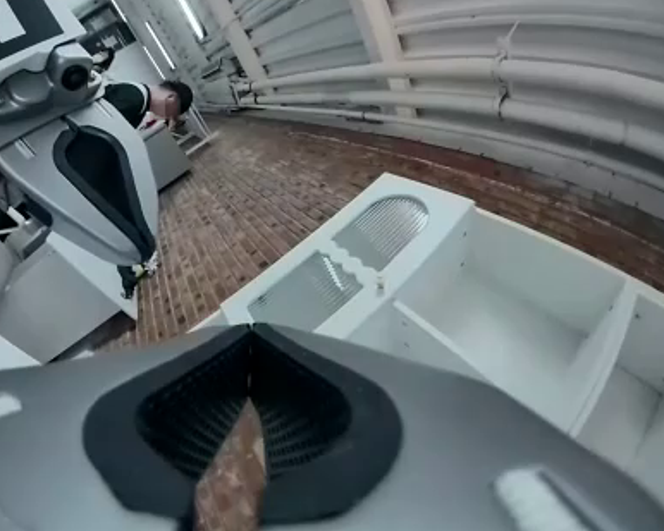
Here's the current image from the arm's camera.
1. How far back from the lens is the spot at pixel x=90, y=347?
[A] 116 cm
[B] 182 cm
A
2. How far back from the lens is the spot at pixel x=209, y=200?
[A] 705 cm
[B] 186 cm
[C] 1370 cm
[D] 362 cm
B
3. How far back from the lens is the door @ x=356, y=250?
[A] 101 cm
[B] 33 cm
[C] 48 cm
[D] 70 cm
D
